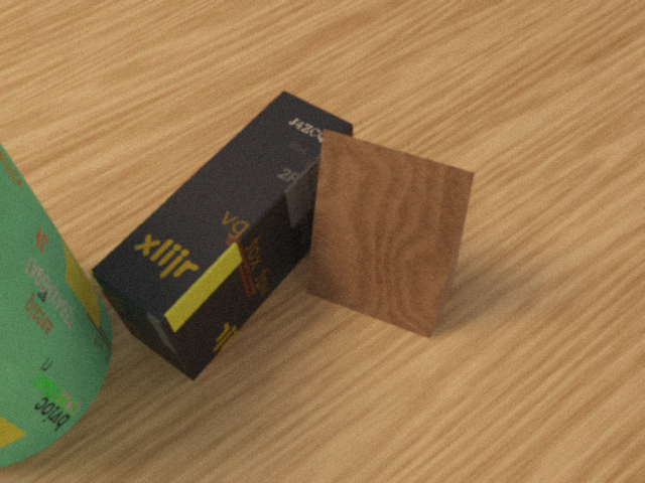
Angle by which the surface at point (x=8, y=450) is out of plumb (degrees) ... 2
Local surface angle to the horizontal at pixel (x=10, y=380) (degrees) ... 88
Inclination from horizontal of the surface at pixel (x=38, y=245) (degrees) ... 89
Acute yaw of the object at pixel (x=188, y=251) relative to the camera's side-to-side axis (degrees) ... 53
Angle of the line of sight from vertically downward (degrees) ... 35
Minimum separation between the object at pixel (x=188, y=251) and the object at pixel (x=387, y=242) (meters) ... 0.005
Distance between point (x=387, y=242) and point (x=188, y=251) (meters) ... 0.069
